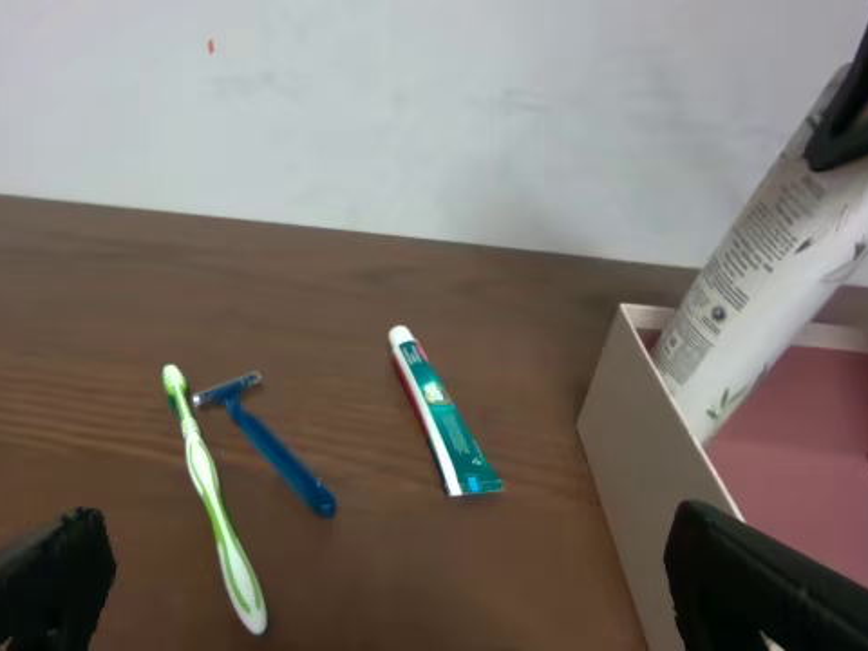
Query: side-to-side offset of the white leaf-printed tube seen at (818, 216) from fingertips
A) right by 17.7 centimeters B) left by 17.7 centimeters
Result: A
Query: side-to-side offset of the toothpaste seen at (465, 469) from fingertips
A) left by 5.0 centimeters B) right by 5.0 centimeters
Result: B
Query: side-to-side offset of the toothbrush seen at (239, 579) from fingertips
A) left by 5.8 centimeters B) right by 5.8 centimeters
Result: A
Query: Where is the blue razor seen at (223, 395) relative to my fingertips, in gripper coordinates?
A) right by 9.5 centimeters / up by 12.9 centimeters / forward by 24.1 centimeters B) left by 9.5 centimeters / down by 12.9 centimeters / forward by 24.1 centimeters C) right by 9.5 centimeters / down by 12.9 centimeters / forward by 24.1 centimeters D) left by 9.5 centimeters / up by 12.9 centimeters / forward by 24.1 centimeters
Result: B
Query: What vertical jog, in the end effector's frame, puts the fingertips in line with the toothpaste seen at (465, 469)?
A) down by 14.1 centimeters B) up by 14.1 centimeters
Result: A
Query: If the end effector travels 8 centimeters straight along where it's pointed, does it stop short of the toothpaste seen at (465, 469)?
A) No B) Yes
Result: B
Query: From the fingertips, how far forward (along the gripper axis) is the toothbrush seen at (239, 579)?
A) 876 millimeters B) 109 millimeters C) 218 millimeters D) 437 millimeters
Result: B
